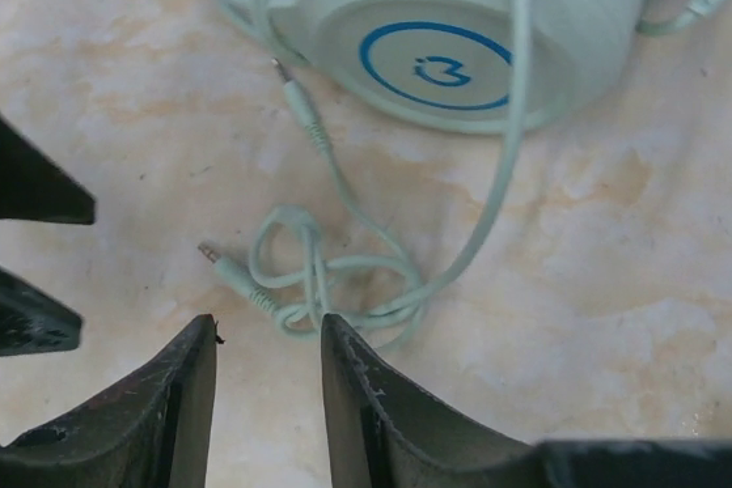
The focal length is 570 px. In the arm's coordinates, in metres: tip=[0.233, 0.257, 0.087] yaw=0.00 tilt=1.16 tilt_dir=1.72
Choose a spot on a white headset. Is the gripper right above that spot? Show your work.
White headset: pixel (401, 12)
Spot straight below the gripper: (335, 351)
Gap right in the picture ~ 0.039 m
Gap up in the picture ~ 0.082 m
Picture right, in the arm's axes = (cos(yaw), sin(yaw)) = (cos(0.00), sin(0.00)) = (1.000, 0.000)
Picture up, in the arm's axes = (-sin(yaw), cos(yaw)) = (0.000, 1.000)
Move = gap right * picture right + gap up * picture up = 0.039 * (1.000, 0.000) + 0.082 * (0.000, 1.000) = (0.039, 0.082) m
Target = tip + move = (0.233, 0.257) + (0.039, 0.082) = (0.272, 0.339) m
Distance to move = sqrt(0.039**2 + 0.082**2) = 0.091 m
Lined up (within 0.02 m)? 0.091 >= 0.02, so no
